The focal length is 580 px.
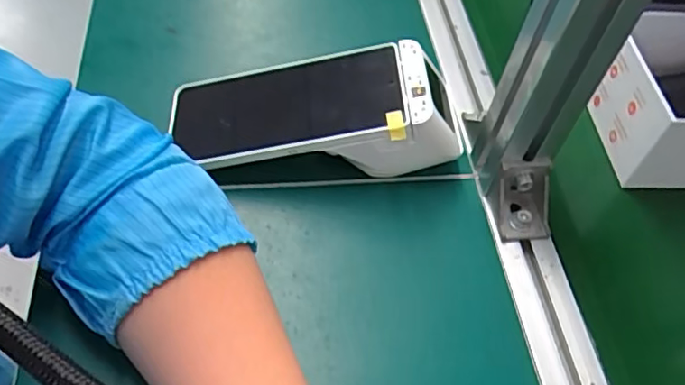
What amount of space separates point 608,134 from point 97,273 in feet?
1.245

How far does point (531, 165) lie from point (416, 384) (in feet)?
0.544

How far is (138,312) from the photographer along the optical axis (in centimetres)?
28.8

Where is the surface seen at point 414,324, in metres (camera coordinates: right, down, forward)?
(0.044, 0.081, 0.356)

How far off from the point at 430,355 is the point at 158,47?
33.4 centimetres

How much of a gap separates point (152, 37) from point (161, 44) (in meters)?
0.011

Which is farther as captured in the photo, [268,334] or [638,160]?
[638,160]

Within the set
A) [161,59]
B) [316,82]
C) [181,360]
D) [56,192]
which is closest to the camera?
[181,360]

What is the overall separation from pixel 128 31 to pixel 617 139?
1.339 ft

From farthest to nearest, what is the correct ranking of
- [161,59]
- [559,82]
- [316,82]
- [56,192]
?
[161,59] > [316,82] > [559,82] > [56,192]

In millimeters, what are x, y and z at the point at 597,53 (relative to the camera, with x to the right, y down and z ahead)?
(140, -76, 319)

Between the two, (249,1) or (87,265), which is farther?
(249,1)

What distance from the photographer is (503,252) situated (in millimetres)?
396

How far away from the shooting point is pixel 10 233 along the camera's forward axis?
29.4 cm

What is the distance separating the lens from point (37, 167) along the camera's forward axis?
0.956 feet

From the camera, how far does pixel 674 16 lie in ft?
1.491

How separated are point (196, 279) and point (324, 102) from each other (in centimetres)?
16.6

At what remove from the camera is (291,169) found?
0.403 m

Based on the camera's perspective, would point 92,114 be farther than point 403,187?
No

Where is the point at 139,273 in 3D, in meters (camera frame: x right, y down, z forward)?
(-0.102, 0.041, 0.290)

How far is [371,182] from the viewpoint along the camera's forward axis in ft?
1.382

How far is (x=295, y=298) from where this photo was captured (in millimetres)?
364

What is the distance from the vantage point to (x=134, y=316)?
28.8 centimetres
